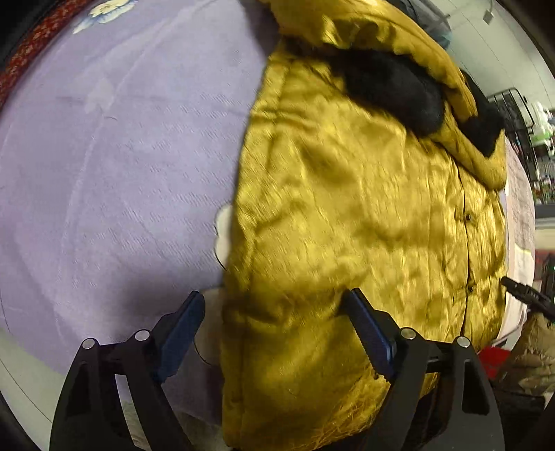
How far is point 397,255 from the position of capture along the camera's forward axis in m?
0.135

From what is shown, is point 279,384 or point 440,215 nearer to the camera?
point 279,384

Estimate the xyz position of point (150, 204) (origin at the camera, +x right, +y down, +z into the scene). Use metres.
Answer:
(-0.074, -0.016, 0.109)

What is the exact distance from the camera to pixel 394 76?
11.1cm

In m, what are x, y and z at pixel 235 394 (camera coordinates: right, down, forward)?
(-0.025, 0.097, 0.098)

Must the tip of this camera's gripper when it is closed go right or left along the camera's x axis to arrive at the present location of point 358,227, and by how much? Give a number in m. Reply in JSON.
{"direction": "right", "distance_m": 0.049}

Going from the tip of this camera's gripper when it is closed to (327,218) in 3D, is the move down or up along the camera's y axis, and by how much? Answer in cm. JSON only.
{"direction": "up", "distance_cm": 4.2}

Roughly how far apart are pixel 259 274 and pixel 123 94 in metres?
0.158

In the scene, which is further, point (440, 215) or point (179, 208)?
point (440, 215)

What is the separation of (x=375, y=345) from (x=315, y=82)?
0.162 meters

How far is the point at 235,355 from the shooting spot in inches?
4.00

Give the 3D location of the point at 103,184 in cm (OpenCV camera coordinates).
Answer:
(-10.9, -3.0, 9.8)

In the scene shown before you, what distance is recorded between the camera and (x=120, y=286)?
98 mm

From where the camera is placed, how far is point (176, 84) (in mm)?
111

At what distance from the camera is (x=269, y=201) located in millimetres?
107

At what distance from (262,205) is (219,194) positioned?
0.031 meters

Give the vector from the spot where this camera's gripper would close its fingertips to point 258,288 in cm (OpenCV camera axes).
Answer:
(-0.9, -0.7, -2.8)

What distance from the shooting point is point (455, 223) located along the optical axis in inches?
6.81

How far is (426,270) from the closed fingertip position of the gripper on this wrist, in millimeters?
128

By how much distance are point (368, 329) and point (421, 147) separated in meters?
0.167

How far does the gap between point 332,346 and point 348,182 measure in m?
0.097

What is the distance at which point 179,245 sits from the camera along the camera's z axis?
113mm

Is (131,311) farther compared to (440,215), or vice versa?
(440,215)

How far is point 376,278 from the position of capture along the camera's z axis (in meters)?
0.126

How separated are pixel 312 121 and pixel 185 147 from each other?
7.9 cm
